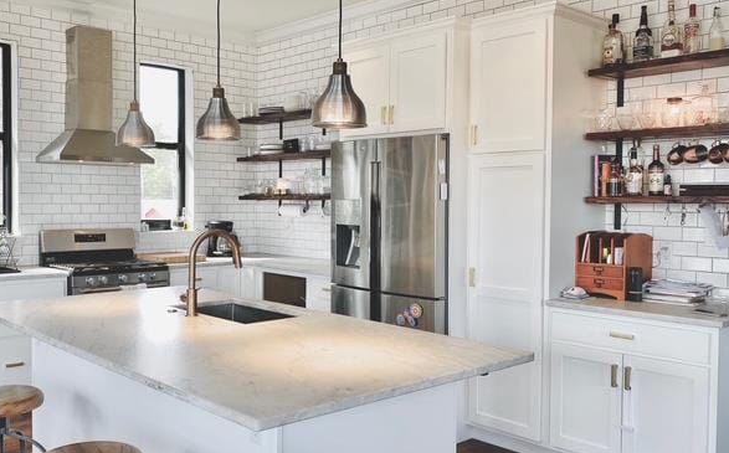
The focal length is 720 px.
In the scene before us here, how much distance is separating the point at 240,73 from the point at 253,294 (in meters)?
2.20

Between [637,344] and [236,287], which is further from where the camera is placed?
[236,287]

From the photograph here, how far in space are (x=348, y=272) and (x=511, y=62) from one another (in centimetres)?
171

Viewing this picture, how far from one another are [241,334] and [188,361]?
0.48 meters

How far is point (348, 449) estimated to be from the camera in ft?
7.10

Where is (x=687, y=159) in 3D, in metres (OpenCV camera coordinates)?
(1.71, -0.36, 3.85)

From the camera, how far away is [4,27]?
5.30 meters

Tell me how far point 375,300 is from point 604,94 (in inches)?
73.5

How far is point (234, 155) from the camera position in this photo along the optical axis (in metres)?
6.79

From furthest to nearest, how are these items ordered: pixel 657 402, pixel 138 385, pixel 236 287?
pixel 236 287
pixel 657 402
pixel 138 385

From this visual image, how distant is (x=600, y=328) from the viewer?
367cm

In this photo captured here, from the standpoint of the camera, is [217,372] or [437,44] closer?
[217,372]

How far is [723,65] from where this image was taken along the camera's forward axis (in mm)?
3761

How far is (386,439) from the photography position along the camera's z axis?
229 centimetres

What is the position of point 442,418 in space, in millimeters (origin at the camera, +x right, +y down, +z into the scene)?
(268, 660, 2475)

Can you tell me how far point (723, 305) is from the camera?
3.60 meters

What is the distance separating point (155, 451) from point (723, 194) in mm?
2866

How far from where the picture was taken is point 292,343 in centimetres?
265

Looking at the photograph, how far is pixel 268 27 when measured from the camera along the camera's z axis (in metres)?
6.57

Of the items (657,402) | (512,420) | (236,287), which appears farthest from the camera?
(236,287)

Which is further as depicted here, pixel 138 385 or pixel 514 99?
pixel 514 99

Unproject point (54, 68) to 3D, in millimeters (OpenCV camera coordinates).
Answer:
(-2407, -1223, 5550)

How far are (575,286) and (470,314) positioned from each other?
2.12ft
